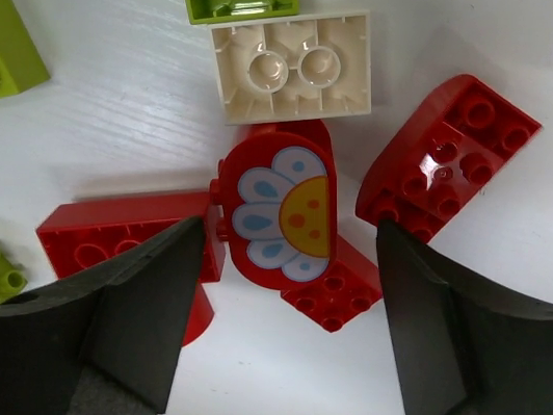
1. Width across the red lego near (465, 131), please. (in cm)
3.5 centimeters
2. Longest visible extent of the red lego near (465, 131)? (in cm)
6.1 centimeters
